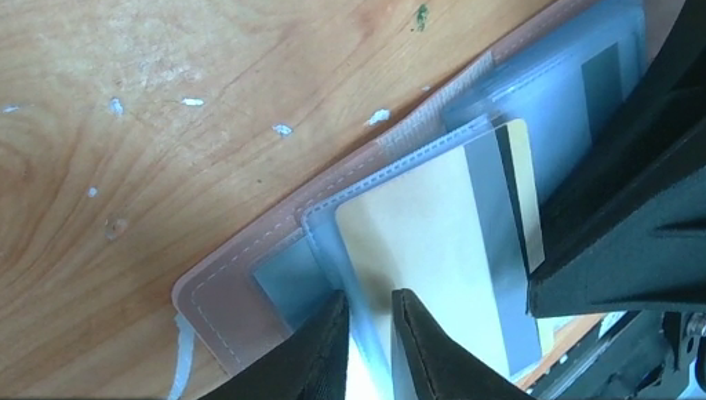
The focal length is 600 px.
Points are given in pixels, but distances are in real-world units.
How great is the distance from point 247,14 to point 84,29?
30 millimetres

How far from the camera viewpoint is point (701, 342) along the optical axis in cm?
29.3

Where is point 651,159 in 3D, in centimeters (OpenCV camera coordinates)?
(8.1, -1.1, 15.9)

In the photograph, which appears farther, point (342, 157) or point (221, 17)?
point (342, 157)

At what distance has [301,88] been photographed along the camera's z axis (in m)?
0.130

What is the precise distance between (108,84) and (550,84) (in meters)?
0.106

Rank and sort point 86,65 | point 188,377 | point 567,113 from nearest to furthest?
point 86,65 → point 188,377 → point 567,113

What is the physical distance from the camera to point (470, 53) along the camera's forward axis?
0.512 ft

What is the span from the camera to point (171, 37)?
4.36 inches

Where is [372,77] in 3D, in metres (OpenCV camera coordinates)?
(0.005, -0.028, 0.140)

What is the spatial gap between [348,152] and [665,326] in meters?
0.230

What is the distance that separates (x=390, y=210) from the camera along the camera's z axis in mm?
146

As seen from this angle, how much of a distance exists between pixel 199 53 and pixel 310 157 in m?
0.035

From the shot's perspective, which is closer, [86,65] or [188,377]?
[86,65]

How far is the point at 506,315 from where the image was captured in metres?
0.179

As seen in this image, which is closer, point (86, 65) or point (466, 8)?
point (86, 65)

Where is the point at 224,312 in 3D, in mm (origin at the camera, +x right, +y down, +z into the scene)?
(-29, 26, 135)

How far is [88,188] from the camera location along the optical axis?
110 mm

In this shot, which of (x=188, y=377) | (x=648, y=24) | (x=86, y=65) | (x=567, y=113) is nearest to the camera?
(x=86, y=65)

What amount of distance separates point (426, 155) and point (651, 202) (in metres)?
0.056

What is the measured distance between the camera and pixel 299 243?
0.464 feet

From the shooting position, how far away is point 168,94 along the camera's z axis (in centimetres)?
11.3

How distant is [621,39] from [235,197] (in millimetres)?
111
